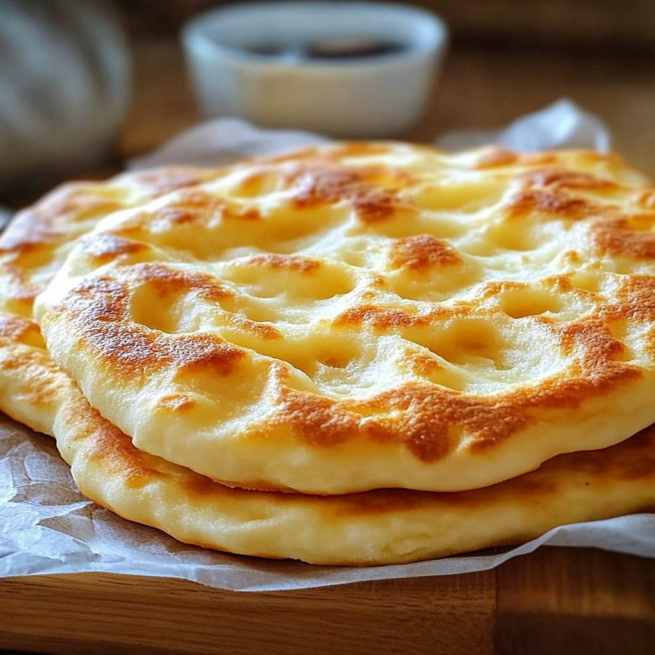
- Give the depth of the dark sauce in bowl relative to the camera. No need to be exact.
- roughly 597 millimeters
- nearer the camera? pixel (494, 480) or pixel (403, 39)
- pixel (494, 480)
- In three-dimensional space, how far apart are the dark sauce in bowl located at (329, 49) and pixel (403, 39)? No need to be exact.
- roughly 38 millimeters
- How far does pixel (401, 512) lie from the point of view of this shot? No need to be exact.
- roughly 361 millimeters
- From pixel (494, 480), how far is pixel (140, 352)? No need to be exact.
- roughly 96 millimeters
